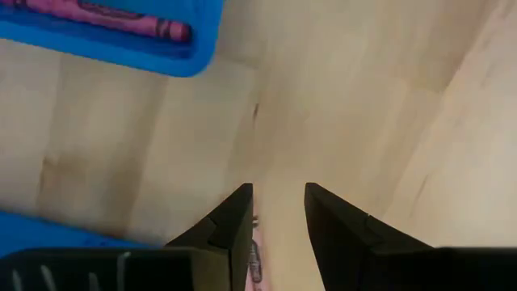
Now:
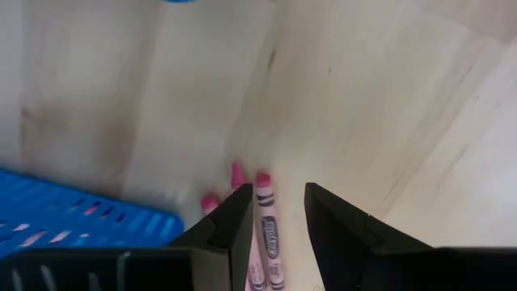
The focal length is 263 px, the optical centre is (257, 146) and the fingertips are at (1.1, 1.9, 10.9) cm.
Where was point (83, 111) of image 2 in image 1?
[97, 160]
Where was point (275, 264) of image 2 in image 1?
[258, 289]
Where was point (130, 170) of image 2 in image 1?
[134, 213]
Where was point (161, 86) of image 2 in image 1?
[165, 138]
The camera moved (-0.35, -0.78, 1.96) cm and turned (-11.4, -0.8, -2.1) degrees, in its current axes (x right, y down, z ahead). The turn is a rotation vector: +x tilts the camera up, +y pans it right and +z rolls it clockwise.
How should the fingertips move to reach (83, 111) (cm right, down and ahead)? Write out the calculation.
Same point in image 1: (97, 160)
Lens distortion: small
Corrected for the turn = (97, 160) rotated by (11.4, 0.8, 2.1) degrees = (101, 102)
Parallax in x = 101 - 83 = 18 px
Pixels from centre = 101 - 257 = -156 px
Depth = (focal length * move right - pixels from centre * move ahead) / parallax = (263 * (-0.35) - (-156) * 1.96) / 18 = (-92.05 - (-305.76)) / 18 = 213.71 / 18 = 11.9 cm
Right of the camera = (x - centre x) * depth / focal length = (83 - 257) * 11.9 / 263 = -7.9 cm
Down from the camera = (y - centre y) * depth / focal length = (111 - 146) * 11.9 / 263 = -1.6 cm
Offset = (right, down, depth) - fingertips = (-7.9, -1.6, 11.9) - (1.1, 1.9, 10.9) = (-9.0, -3.5, 1.0) cm
If I closed now, would that point be between the fingertips? no
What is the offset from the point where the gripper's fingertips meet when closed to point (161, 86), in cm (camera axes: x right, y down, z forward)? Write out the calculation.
Same point in image 1: (165, 138)
Lens distortion: small
Corrected for the turn = (165, 138) rotated by (11.4, 0.8, 2.1) degrees = (168, 81)
Parallax in x = 168 - 161 = 7 px, too small to triangulate
Estimated depth ~ 11.4 cm
Right of the camera = (x - centre x) * depth / focal length = (161 - 257) * 11.4 / 263 = -4.2 cm
Down from the camera = (y - centre y) * depth / focal length = (86 - 146) * 11.4 / 263 = -2.6 cm
Offset = (right, down, depth) - fingertips = (-4.2, -2.6, 11.4) - (1.1, 1.9, 10.9) = (-5.3, -4.5, 0.5) cm
If I closed now, would that point be between the fingertips? no
